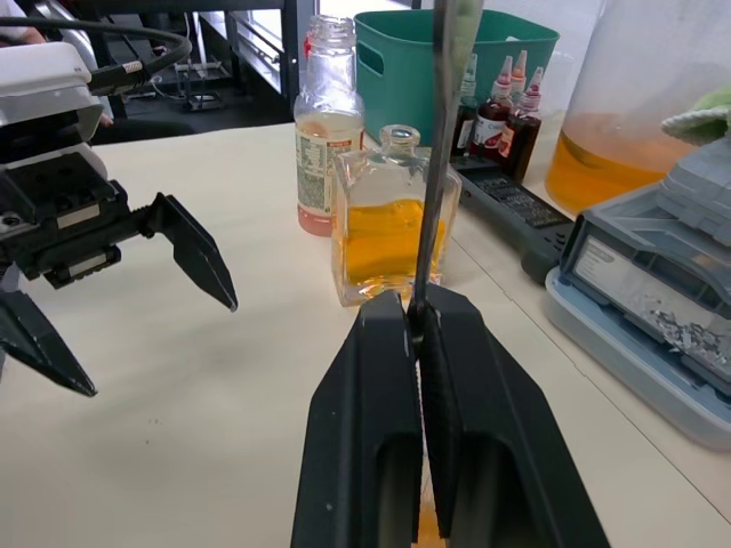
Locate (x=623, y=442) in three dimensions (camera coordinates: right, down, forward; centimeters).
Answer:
(17.5, 11.7, 30.0)

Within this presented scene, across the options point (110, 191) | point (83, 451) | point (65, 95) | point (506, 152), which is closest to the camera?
point (65, 95)

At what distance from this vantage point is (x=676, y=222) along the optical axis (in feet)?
1.119

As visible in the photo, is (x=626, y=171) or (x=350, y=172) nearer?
(x=350, y=172)

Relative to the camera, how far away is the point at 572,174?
0.506 meters

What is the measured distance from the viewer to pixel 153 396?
0.299 meters

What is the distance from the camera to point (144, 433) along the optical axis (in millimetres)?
279

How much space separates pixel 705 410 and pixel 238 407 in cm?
30.2

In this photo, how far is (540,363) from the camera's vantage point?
0.351 meters

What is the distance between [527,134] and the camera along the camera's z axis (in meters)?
0.514

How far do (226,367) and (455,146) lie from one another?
382 mm

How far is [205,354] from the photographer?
329 mm

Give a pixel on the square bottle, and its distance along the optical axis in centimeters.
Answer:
(393, 223), 34.2 centimeters

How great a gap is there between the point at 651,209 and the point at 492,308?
15.0cm

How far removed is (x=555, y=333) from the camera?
0.371 metres

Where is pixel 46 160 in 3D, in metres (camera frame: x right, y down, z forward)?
(-0.139, -0.048, 0.194)

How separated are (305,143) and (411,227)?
0.432ft

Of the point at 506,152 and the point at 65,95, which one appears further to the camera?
the point at 506,152
